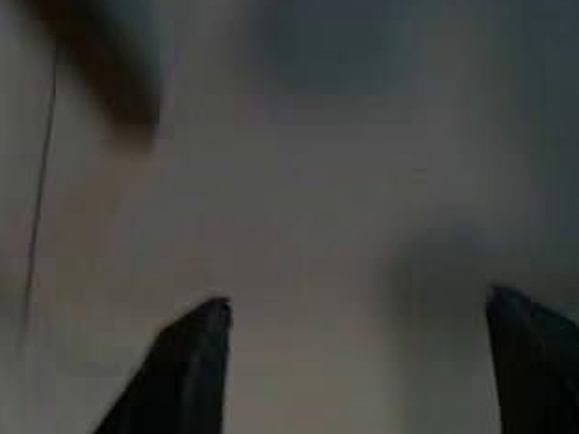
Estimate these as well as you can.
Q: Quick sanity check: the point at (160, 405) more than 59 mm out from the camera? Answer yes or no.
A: yes
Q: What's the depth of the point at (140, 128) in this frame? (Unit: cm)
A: 71.7 cm, roughly.
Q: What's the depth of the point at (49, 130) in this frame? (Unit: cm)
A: The point at (49, 130) sits about 71.8 cm away.
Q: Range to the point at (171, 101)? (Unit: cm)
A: Estimated at 73.3 cm.
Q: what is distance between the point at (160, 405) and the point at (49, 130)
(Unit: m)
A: I'd say 0.674 m.
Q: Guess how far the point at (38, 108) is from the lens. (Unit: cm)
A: Around 72.5 cm.
